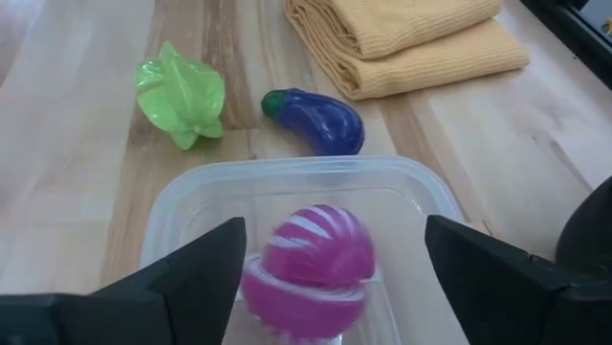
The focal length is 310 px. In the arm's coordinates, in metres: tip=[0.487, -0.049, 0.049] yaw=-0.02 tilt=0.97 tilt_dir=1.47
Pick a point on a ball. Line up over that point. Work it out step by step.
Ball: pixel (311, 264)
Spot straight below the gripper: (328, 247)
Error right in the picture ~ -0.007 m
Error up in the picture ~ -0.007 m
Picture right, in the arm's axes = (cos(yaw), sin(yaw)) = (cos(-0.02), sin(-0.02)) = (1.000, -0.020)
Picture up, in the arm's axes = (-sin(yaw), cos(yaw)) = (0.020, 1.000)
Move = error right * picture right + error up * picture up = -0.007 * (1.000, -0.020) + (-0.007) * (0.020, 1.000) = (-0.007, -0.007) m
Target = tip + move = (0.487, -0.049) + (-0.007, -0.007) = (0.480, -0.056) m
Length of the move = sqrt((-0.007)**2 + (-0.007)**2) = 0.010 m
Lined up before moving (within 0.02 m)? 0.010 < 0.02, so yes
